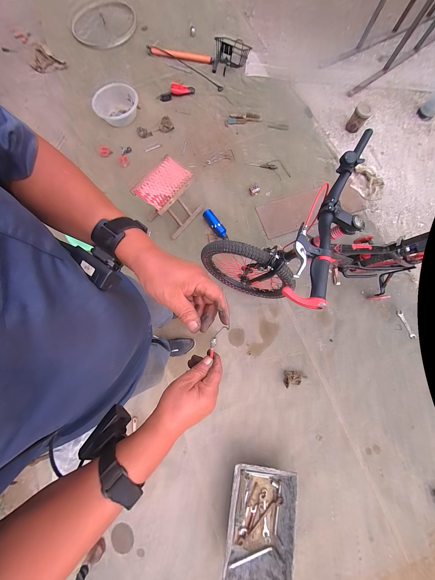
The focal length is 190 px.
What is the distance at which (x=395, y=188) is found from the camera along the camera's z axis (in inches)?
49.76

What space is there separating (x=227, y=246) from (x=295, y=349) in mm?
771

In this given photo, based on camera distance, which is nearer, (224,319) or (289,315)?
(224,319)

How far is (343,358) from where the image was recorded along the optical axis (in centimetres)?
113.7

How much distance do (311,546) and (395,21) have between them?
3.04m

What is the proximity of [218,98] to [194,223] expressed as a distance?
43.70 inches

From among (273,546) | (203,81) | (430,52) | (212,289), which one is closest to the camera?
(212,289)

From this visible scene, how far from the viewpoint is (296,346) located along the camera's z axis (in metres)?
1.17

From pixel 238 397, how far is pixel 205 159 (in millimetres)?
1663

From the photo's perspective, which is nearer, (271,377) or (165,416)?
(165,416)

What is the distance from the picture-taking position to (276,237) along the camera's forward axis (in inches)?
51.00

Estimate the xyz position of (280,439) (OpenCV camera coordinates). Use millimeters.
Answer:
(349, 830, 1075)

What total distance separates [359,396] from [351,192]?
4.129ft

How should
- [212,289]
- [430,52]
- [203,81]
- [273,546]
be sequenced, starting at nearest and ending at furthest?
[212,289] → [273,546] → [430,52] → [203,81]

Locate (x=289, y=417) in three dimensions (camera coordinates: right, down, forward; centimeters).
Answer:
(41.2, 72.6, 110.6)

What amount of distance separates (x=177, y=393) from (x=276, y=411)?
1.07 m

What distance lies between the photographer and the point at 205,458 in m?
1.04

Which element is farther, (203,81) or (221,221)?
(203,81)

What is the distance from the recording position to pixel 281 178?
1343 millimetres

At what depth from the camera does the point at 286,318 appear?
3.891ft

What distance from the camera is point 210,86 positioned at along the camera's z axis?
156.4cm

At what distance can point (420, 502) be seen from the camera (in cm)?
98.3

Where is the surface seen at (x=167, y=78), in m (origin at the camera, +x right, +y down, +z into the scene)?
(-0.430, -1.818, 1.666)
